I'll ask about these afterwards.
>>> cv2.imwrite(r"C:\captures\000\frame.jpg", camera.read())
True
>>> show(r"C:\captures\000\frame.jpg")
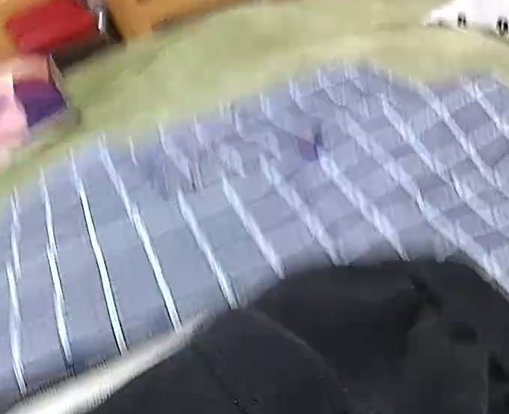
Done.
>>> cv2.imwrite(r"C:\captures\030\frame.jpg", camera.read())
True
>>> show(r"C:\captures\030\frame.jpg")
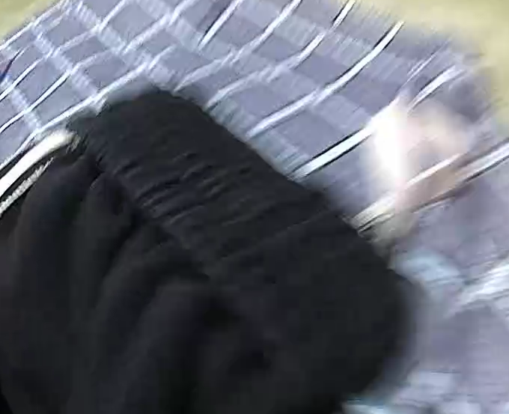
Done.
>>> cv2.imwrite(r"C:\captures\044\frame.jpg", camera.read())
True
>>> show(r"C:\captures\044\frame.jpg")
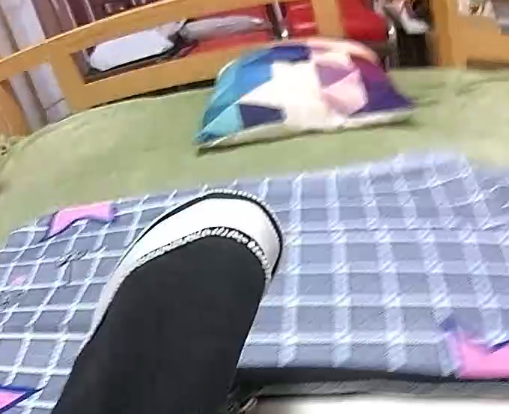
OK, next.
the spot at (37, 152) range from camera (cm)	101.1
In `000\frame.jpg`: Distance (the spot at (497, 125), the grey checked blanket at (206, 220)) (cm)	27.1
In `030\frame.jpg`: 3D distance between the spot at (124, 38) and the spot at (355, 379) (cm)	26.8
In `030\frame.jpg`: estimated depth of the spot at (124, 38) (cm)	29.2
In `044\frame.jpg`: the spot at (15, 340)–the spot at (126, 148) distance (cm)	53.4
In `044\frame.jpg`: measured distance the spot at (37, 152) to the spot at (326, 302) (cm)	87.5
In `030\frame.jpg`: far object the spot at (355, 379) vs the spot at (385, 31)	spot at (385, 31)
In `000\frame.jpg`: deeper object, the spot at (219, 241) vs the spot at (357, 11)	spot at (357, 11)
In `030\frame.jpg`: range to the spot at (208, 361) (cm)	9.9
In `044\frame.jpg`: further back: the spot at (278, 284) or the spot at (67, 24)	spot at (67, 24)
